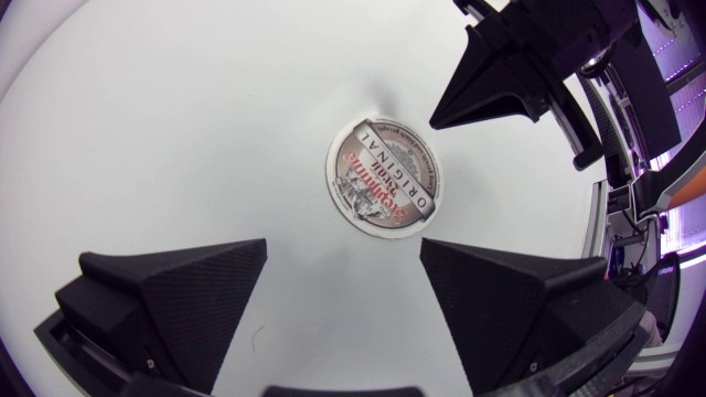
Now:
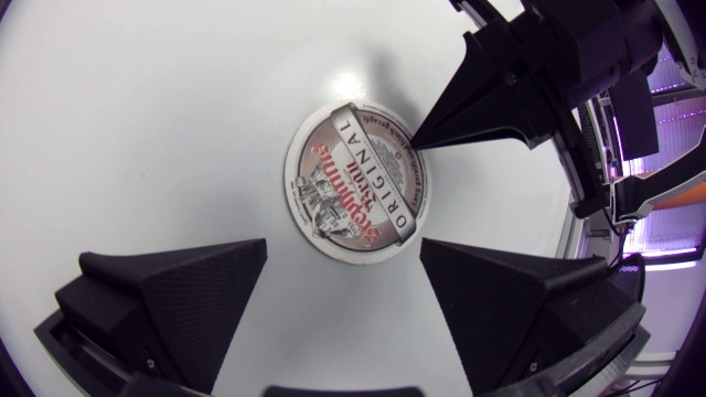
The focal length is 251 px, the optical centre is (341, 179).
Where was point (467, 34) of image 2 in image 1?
moved
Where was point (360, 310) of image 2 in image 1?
[397, 278]
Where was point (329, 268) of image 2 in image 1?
[368, 244]
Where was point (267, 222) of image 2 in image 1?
[314, 213]
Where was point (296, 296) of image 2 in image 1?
[344, 268]
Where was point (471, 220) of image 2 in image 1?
[484, 198]
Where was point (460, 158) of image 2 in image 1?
[465, 148]
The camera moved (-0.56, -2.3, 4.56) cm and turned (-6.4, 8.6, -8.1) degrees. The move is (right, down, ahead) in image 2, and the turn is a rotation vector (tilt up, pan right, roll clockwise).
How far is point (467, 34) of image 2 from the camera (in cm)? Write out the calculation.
In image 1: it moved, so can't triangulate
Estimated depth ≈ 10.9 cm
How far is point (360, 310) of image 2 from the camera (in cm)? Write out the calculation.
In image 1: (397, 278)
Lens distortion: too large to triangulate
Estimated depth ≈ 13.9 cm
